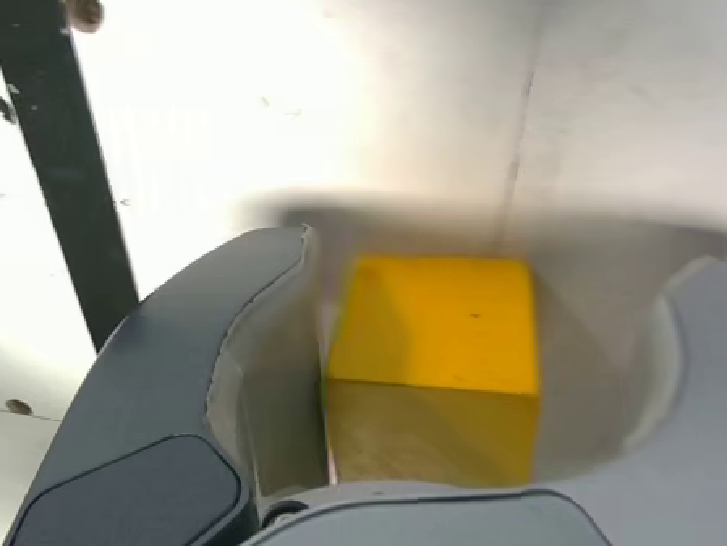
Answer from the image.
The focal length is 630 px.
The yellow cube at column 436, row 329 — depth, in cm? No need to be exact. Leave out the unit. 13
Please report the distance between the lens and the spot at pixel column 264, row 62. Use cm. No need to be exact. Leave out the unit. 12
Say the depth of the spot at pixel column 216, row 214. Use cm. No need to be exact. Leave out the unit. 15
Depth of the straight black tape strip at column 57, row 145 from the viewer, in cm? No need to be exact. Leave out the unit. 14
